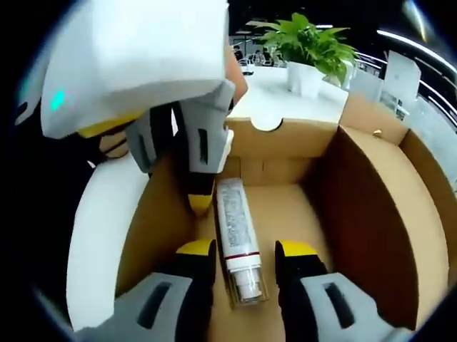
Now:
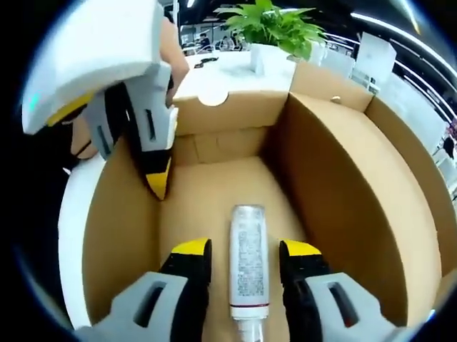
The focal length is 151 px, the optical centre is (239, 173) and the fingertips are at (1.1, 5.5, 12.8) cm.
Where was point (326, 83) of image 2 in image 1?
[371, 117]
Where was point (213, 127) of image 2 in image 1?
[262, 151]
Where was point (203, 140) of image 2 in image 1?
[249, 163]
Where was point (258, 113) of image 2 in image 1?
[308, 143]
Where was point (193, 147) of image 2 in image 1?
[238, 169]
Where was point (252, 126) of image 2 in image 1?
[300, 155]
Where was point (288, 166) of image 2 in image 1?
[329, 198]
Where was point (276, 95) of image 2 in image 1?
[327, 128]
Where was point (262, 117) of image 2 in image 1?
[311, 147]
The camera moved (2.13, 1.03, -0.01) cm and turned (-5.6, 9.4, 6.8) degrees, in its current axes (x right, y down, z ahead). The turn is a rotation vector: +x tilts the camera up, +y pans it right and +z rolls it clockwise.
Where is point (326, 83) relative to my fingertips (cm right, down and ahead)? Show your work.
Same point in image 1: (371, 117)
Lens distortion: too large to triangulate
Depth by eye: about 13.3 cm
Right of the camera: about 10.4 cm
Down from the camera: about -10.7 cm
From the fingertips = (right, down, depth) - fingertips = (10.4, -10.7, 13.3) - (1.1, 5.5, 12.8) = (9.3, -16.2, 0.5) cm
If I closed now, would that point be between the fingertips? no
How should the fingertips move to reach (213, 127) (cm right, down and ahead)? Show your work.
Same point in image 1: (262, 151)
Lens distortion: small
Corrected for the turn = (262, 151) rotated by (5.6, -9.4, -6.8) degrees = (234, 135)
Shift in x = 234 - 213 = 21 px
Pixels from centre = 234 - 239 = -5 px
Depth = (focal length * move right - pixels from centre * move ahead) / shift = (151 * 2.13 - (-5) * (-0.01)) / 21 = (321.63 - 0.05) / 21 = 321.58 / 21 = 15.3 cm
Right of the camera: about -2.7 cm
Down from the camera: about -4.9 cm
From the fingertips = (right, down, depth) - fingertips = (-2.7, -4.9, 15.3) - (1.1, 5.5, 12.8) = (-3.8, -10.4, 2.5) cm
If I closed now, would that point be between the fingertips? no
